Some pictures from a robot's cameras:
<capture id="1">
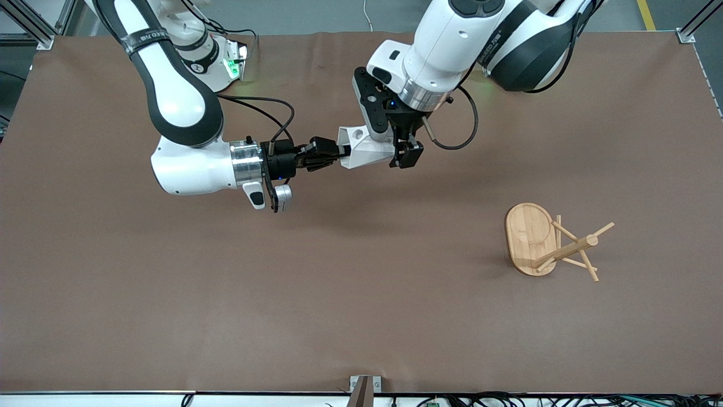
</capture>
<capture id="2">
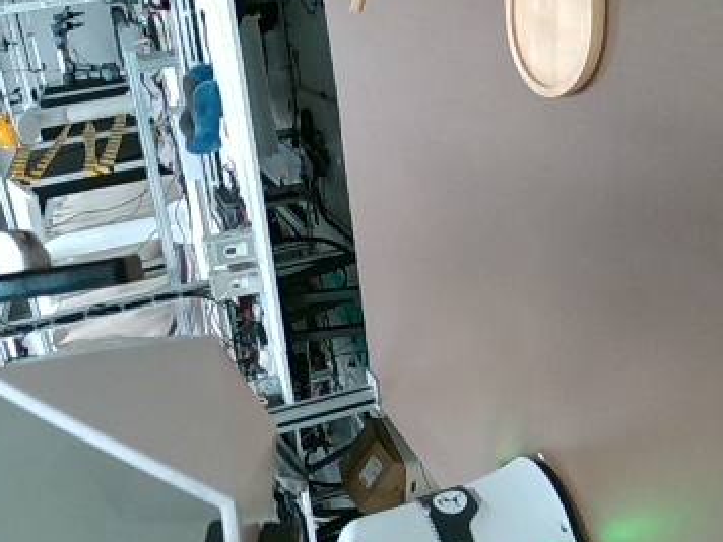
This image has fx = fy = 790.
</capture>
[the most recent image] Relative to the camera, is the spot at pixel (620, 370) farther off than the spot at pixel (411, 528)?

No.

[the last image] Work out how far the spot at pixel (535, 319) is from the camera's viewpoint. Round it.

The spot at pixel (535, 319) sits about 88 cm away.

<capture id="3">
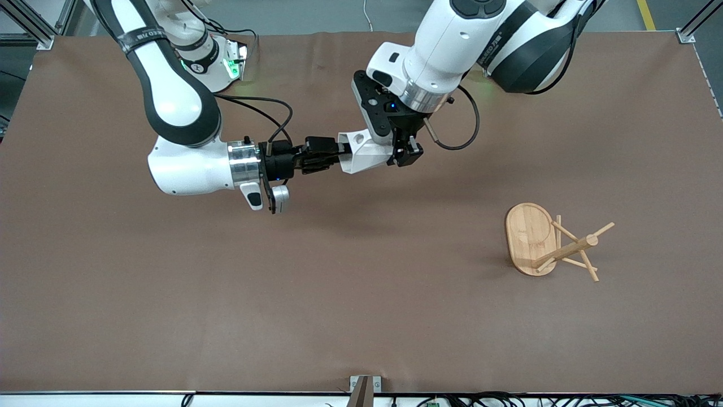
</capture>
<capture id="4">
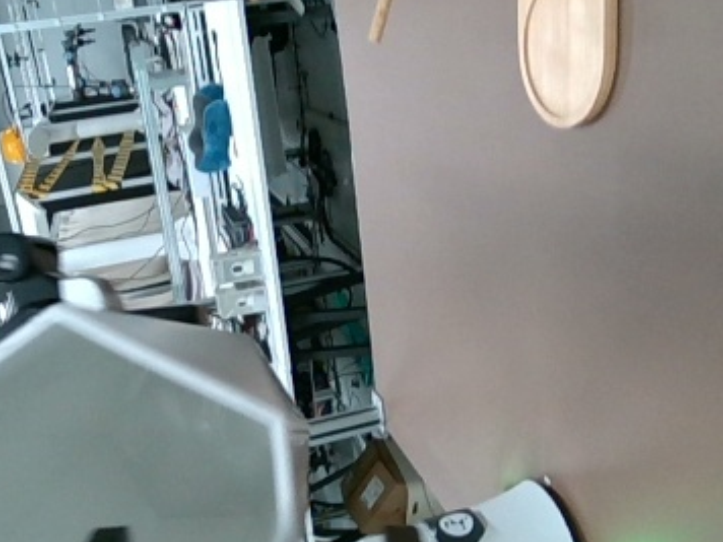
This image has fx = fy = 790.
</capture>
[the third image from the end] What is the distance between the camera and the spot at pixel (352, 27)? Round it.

Roughly 127 cm from the viewpoint.

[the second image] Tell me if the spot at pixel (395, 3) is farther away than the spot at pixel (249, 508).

Yes.

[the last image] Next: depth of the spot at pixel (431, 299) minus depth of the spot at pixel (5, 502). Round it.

by 104 cm

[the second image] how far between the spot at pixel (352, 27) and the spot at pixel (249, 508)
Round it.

It comes to 121 cm.

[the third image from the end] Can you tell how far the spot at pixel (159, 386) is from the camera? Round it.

Depth: 16 cm.

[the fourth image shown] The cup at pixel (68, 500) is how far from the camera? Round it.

Somewhere near 18 cm.

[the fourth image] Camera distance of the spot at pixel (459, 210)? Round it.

It's about 104 cm away.

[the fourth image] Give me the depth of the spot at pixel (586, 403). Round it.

Roughly 83 cm from the viewpoint.

